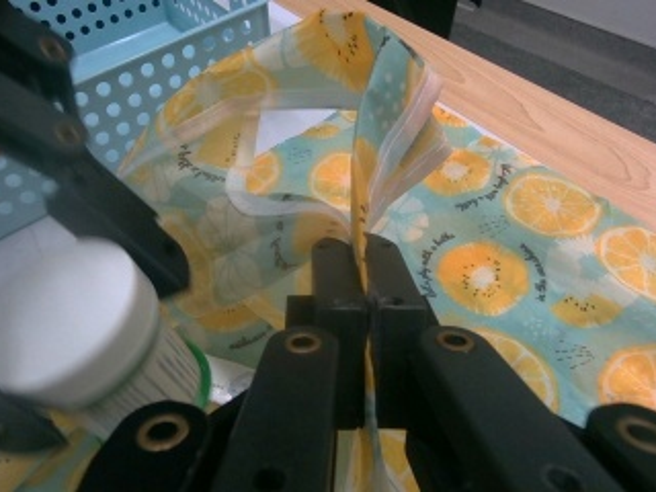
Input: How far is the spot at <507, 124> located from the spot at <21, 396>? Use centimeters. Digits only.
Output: 36.1
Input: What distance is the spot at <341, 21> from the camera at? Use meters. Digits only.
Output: 0.139
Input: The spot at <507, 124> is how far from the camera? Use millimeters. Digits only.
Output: 357
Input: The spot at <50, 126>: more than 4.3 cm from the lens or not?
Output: Yes
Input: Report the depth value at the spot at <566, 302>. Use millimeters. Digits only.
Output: 234
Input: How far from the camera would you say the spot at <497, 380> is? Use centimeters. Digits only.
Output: 6.4
